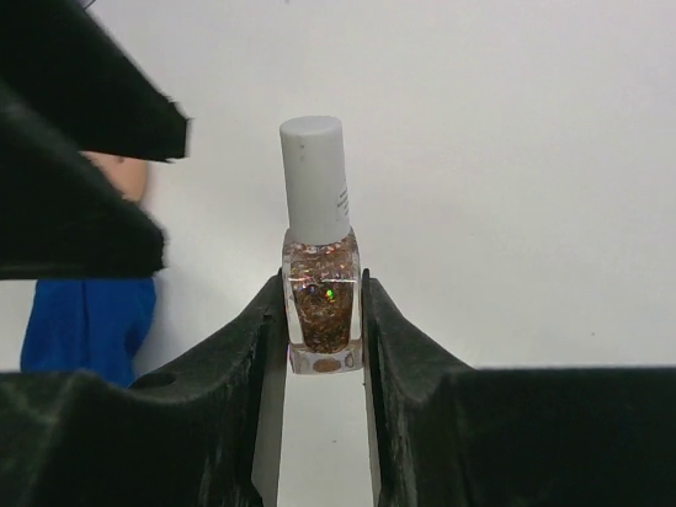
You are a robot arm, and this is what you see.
The picture puts the white cap at a depth of 11.2cm.
The real-world width of the small bottle is close to 1.9cm.
Side to side, the width of the white cap is about 1.4cm.
